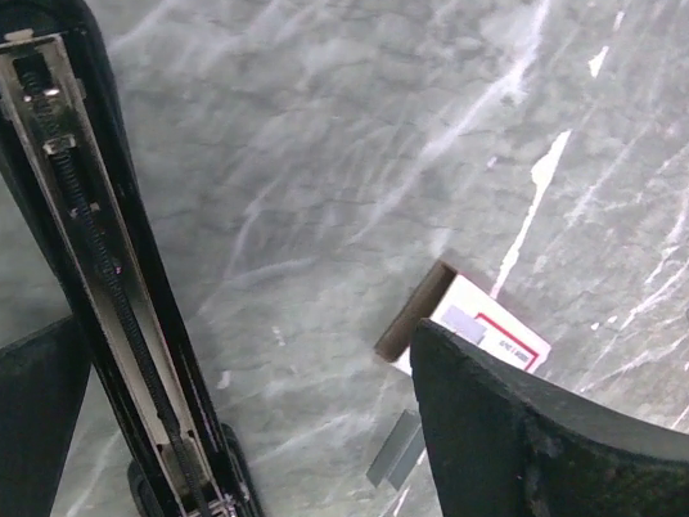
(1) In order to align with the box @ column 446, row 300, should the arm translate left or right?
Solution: Right.
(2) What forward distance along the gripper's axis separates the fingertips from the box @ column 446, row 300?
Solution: 2.8 centimetres.
